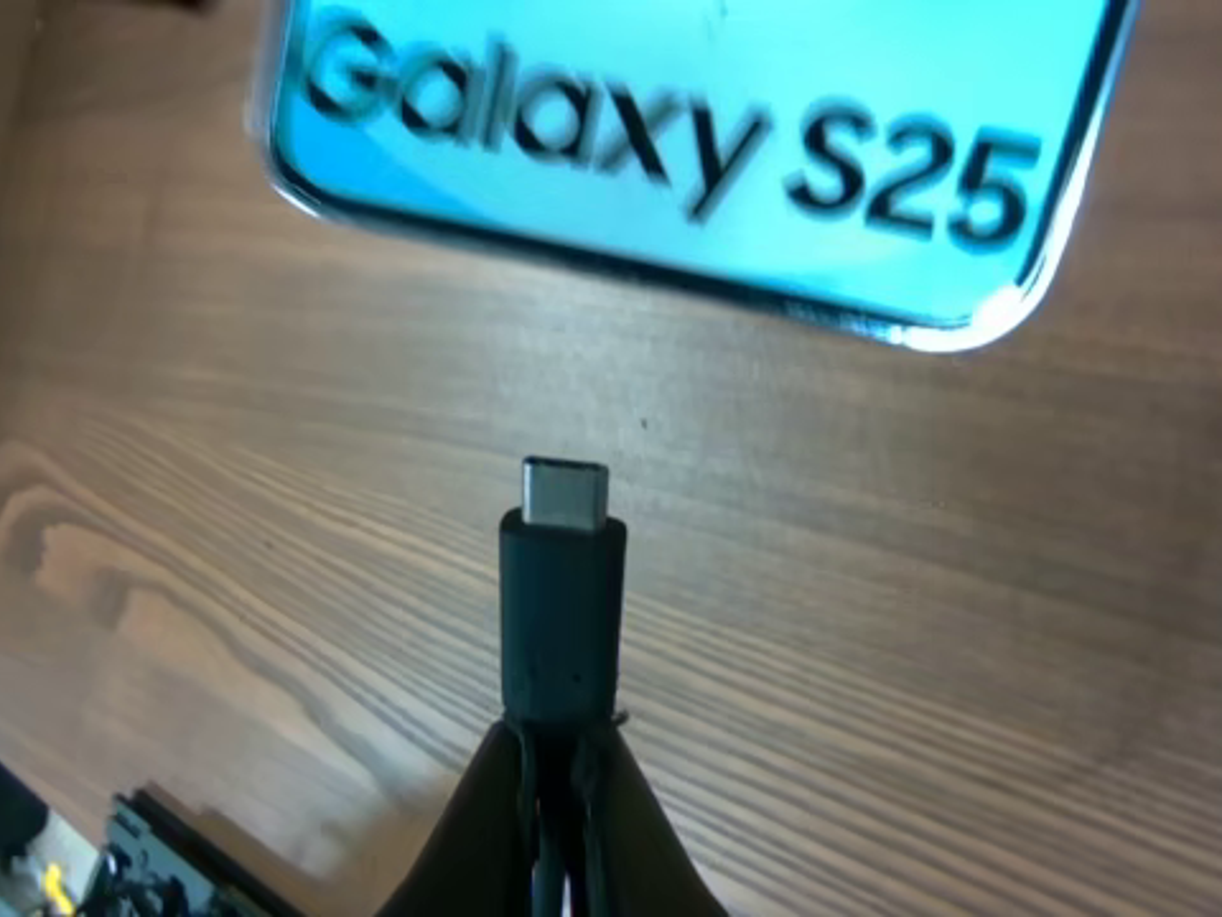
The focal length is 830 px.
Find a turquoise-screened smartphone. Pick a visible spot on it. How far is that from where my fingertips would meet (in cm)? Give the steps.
Where the fingertips would meet: at (555, 759), depth ≈ 9.5 cm
Turquoise-screened smartphone: at (805, 156), depth ≈ 6.7 cm
Forward = object depth - fingertip depth = 6.7 - 9.5 = -2.8 cm
Right of the fingertips ≈ 2.0 cm
Down from the fingertips ≈ -5.9 cm
Total distance = √(forward² + right² + down²) = √((-2.8)² + 2.0² + (-5.9)²) = 6.8 cm
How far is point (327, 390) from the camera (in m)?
0.481
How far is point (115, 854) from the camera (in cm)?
50.2
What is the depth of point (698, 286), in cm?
7.0
